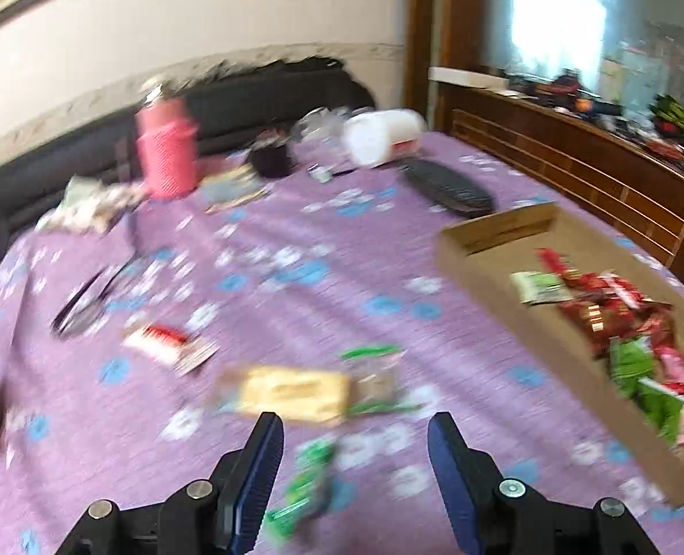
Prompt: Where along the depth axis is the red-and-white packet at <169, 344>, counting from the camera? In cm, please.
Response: Depth: 22.7 centimeters.

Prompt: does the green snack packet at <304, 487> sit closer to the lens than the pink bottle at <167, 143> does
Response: Yes.

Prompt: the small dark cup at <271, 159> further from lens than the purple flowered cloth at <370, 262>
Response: Yes.

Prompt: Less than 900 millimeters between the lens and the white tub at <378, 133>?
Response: Yes.

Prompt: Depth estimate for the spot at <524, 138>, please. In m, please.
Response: 0.998 meters or so.

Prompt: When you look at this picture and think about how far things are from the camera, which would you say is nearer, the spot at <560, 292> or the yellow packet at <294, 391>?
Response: Closer: the yellow packet at <294, 391>

